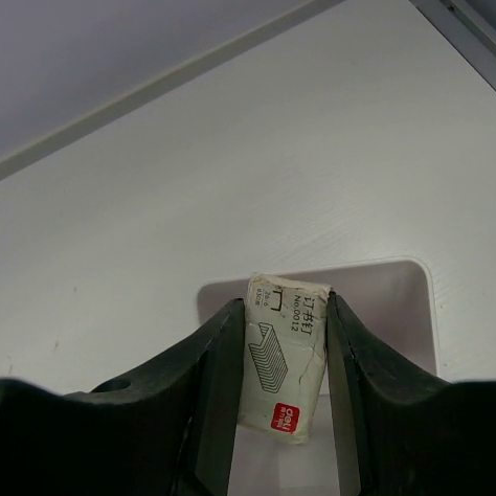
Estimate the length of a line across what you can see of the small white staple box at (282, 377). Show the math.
Physical size ≈ 5.1 cm
Edge pixels: (278, 436), (289, 280)
Size in the image = √((289 - 278)² + (436 - 280)²) = 156 px
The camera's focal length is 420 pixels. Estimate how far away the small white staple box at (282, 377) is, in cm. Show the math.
Depth = focal length × physical size / size in the image = 420 × 5.1 / 156 = 13.7 cm
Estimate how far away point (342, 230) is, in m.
0.313
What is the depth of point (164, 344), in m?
0.302
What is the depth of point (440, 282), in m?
0.287
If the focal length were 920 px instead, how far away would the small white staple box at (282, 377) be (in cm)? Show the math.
Depth = focal length × physical size / size in the image = 920 × 5.1 / 156 = 30.1 cm
